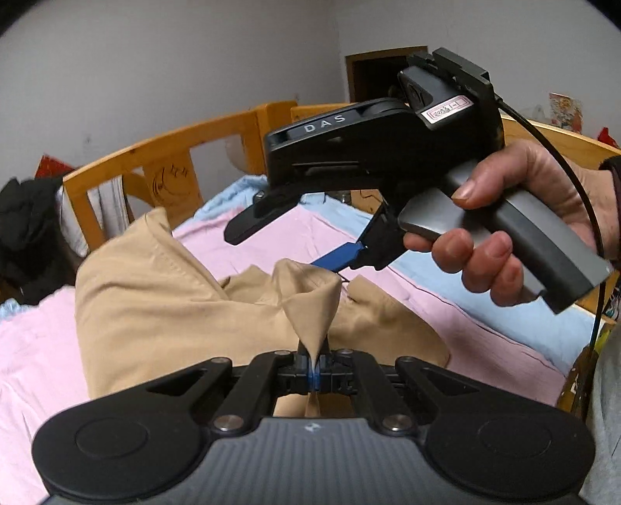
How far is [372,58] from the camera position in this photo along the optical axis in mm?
2246

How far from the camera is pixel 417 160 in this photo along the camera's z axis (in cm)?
14.9

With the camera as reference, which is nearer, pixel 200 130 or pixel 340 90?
pixel 200 130

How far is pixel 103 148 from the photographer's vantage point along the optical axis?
5.111 feet

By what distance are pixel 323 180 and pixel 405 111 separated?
60mm

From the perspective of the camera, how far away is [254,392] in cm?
7.4

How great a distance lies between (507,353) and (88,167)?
0.802 m

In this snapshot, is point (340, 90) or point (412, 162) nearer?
point (412, 162)

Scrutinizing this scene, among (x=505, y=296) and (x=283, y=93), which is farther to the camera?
(x=283, y=93)

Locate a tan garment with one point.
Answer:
(155, 295)

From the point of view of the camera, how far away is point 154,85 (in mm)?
1626

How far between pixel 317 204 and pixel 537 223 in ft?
1.734

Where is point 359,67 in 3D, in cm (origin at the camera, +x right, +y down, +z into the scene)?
(45.1, -204.6, 242.2)

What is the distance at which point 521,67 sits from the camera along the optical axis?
4.435 ft

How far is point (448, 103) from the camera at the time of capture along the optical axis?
0.430ft

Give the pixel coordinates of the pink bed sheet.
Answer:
[35,369]

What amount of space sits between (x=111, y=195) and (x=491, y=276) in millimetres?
1093

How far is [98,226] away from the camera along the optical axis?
51.6 cm

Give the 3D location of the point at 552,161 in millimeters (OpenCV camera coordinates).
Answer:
(137, -60, 115)
